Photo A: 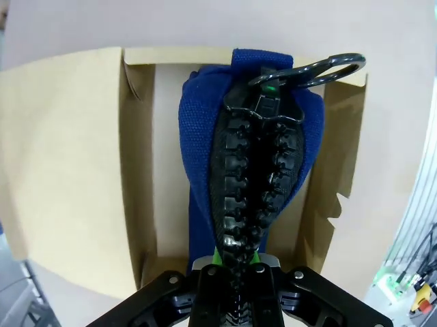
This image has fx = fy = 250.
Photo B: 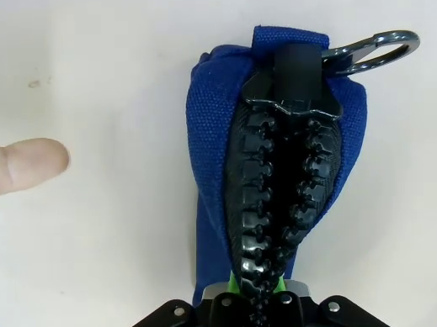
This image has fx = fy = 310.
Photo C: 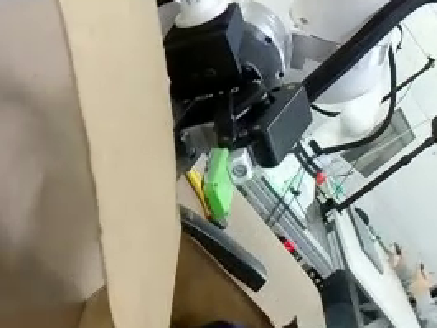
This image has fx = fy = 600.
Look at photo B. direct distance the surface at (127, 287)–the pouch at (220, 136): 202 mm
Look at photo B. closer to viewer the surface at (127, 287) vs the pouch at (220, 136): the pouch at (220, 136)
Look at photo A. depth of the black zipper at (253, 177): 98 mm
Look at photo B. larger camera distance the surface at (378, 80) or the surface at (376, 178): the surface at (376, 178)
